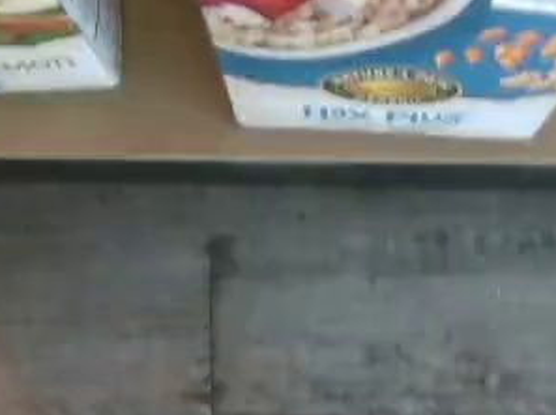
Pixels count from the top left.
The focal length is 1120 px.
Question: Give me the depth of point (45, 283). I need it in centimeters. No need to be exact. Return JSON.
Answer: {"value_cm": 56}

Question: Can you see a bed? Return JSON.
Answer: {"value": false}

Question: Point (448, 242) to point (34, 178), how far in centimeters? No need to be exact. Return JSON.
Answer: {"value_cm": 21}

